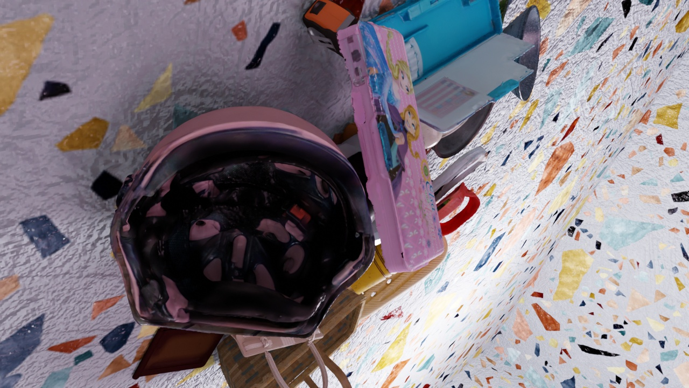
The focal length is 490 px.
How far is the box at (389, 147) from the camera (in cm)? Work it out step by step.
Endpoints: (367, 22), (415, 271)
Actual size ≈ 26.0 cm
Apparent size = sqrt((415 - 367)^2 + (271 - 22)^2) = 254 px
Distance = focal length * actual size / apparent size = 490 * 26.0 / 254 = 50.2 cm
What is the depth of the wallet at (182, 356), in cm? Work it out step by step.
Endpoints: (132, 377), (222, 334)
Actual size ≈ 14.1 cm
Apparent size = sqrt((222 - 132)^2 + (377 - 334)^2) = 100 px
Distance = focal length * actual size / apparent size = 490 * 14.1 / 100 = 69.1 cm
